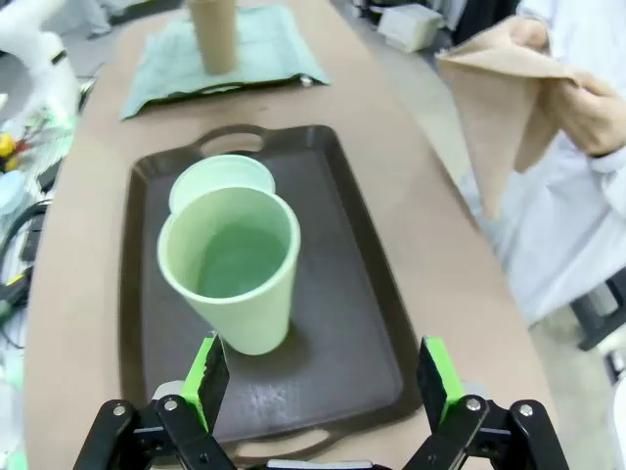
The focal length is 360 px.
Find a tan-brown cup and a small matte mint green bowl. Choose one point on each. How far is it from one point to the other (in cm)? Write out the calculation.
Tan-brown cup: pixel (213, 17), depth ≈ 46.1 cm
Small matte mint green bowl: pixel (229, 170), depth ≈ 39.5 cm
Offset in the image plane ≈ 27.7 cm
Depth offset = 46.1 - 39.5 = 6.6 cm
Distance = √(offset in the image plane² + depth offset²) = √(27.7² + 6.6²) = 28.5 cm
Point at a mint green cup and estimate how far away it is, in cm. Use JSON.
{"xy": [227, 252], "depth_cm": 28.9}
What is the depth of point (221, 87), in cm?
53.2
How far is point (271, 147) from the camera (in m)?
0.474
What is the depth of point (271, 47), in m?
0.621
